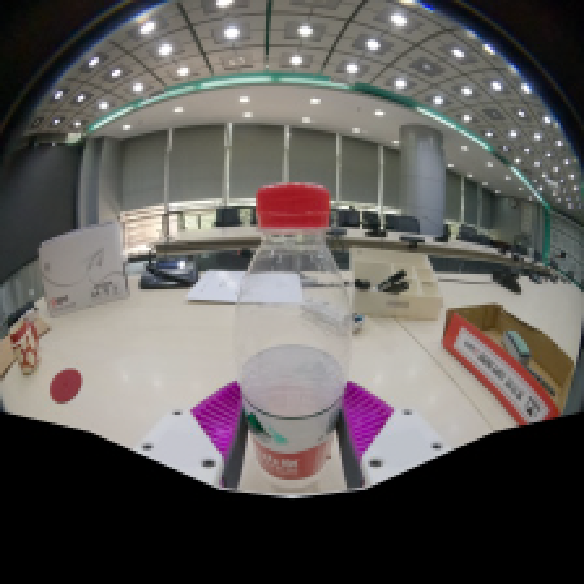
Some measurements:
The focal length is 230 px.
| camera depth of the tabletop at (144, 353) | 0.32 m. |
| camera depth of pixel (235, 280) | 0.65 m. |
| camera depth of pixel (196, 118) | 3.36 m. |
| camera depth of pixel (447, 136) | 3.10 m. |
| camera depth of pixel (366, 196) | 5.57 m. |
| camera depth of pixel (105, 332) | 0.35 m. |
